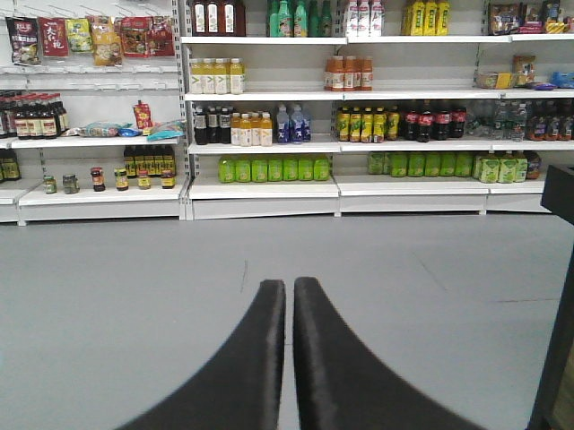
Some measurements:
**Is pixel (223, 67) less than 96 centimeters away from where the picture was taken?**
no

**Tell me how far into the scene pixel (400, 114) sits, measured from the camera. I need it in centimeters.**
268.1 centimeters

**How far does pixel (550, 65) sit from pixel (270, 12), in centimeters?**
178.1 centimeters

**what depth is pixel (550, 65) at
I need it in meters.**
2.789 meters

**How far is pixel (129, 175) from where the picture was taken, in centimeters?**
266.4 centimeters

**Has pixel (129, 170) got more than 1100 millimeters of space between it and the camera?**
yes

